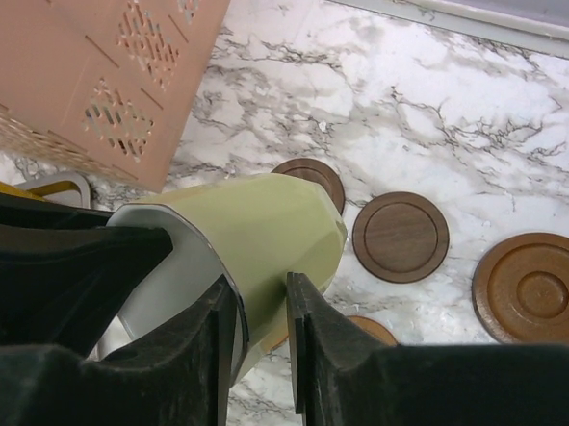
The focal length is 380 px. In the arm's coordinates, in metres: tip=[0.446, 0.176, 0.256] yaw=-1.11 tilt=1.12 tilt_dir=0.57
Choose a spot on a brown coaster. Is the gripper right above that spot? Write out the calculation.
Brown coaster: pixel (400, 235)
Going straight down, the gripper lands at: (261, 279)
Offset right in the image: about 0.077 m
Offset up in the image: about 0.063 m
Image right, in the arm's axes = (cos(yaw), sin(yaw)) = (cos(-1.11), sin(-1.11)) = (0.445, -0.896)
Image up, in the arm's axes = (-sin(yaw), cos(yaw)) = (0.896, 0.445)
Move = offset right * image right + offset up * image up = 0.077 * (0.445, -0.896) + 0.063 * (0.896, 0.445) = (0.091, -0.041) m
Target = tip + move = (0.446, 0.176) + (0.091, -0.041) = (0.537, 0.135) m
Distance to move = sqrt(0.091^2 + (-0.041)^2) = 0.100 m
Lined up (within 0.02 m)? 0.100 >= 0.02, so no
